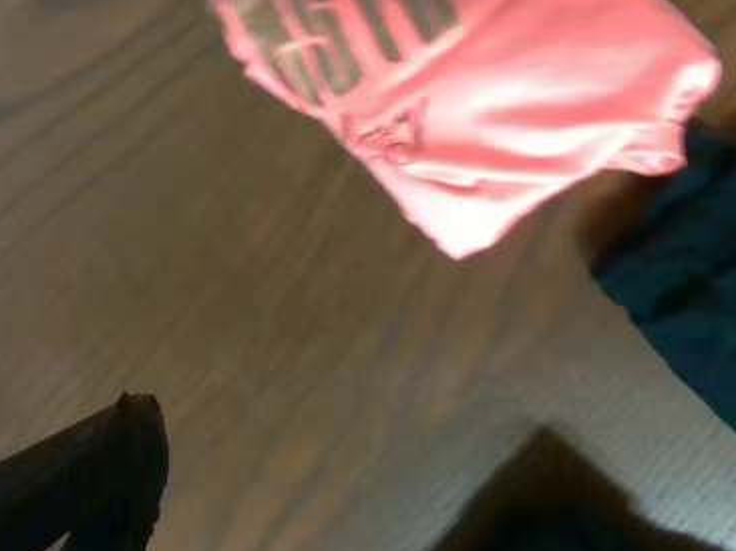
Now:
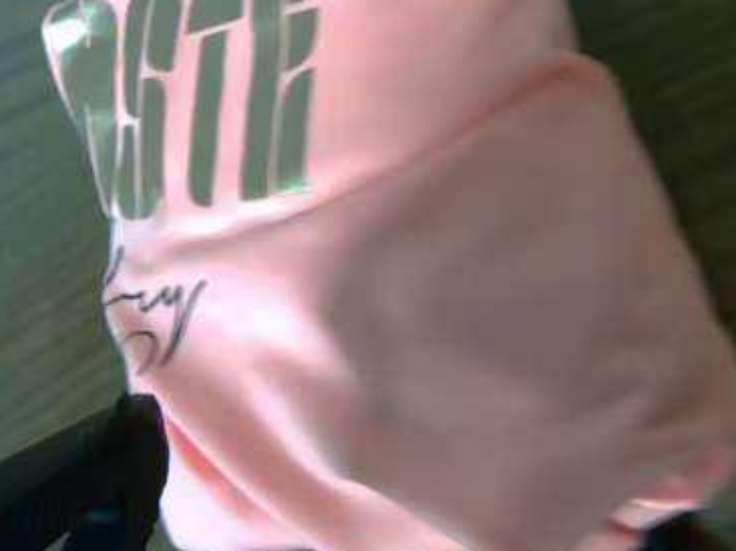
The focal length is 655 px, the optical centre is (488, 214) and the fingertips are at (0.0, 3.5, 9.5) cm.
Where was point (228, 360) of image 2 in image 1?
[460, 128]
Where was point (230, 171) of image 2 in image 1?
[408, 36]
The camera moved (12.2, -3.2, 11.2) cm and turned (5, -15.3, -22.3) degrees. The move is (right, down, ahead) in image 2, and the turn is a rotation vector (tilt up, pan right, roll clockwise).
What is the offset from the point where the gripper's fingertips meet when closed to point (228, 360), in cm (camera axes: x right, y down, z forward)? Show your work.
Same point in image 1: (460, 128)
Lens distortion: small
Without the rotation = (460, 128) rotated by (-5, 15.3, 22.3) degrees = (657, 213)
Parallax in x = 657 − 228 = 429 px
Pixels from centre = 657 − 488 = 169 px
Depth = (focal length × move right − pixels from centre × move ahead) ÷ parallax = (655 × 12.2 − 169 × 11.2) ÷ 429 = (7991 − 1892.8) ÷ 429 = 6098.2 ÷ 429 = 14.2 cm
Right of the camera = (x − centre x) × depth ÷ focal length = (228 − 488) × 14.2 ÷ 655 = -5.6 cm
Down from the camera = (y − centre y) × depth ÷ focal length = (360 − 214) × 14.2 ÷ 655 = 3.2 cm
Offset = (right, down, depth) − fingertips = (-5.6, 3.2, 14.2) − (0.0, 3.5, 9.5) = (-5.6, -0.3, 4.7) cm
Between the fingers? no
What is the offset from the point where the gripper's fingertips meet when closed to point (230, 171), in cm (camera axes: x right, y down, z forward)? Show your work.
Same point in image 1: (408, 36)
Lens distortion: small
Without the rotation = (408, 36) rotated by (-5, 15.3, 22.3) degrees = (642, 110)
Parallax in x = 642 − 230 = 412 px
Pixels from centre = 642 − 488 = 154 px
Depth = (focal length × move right − pixels from centre × move ahead) ÷ parallax = (655 × 12.2 − 154 × 11.2) ÷ 412 = (7991 − 1724.8) ÷ 412 = 6266.2 ÷ 412 = 15.2 cm
Right of the camera = (x − centre x) × depth ÷ focal length = (230 − 488) × 15.2 ÷ 655 = -6.0 cm
Down from the camera = (y − centre y) × depth ÷ focal length = (171 − 214) × 15.2 ÷ 655 = -1.0 cm
Offset = (right, down, depth) − fingertips = (-6.0, -1.0, 15.2) − (0.0, 3.5, 9.5) = (-6.0, -4.5, 5.7) cm
Between the fingers? no
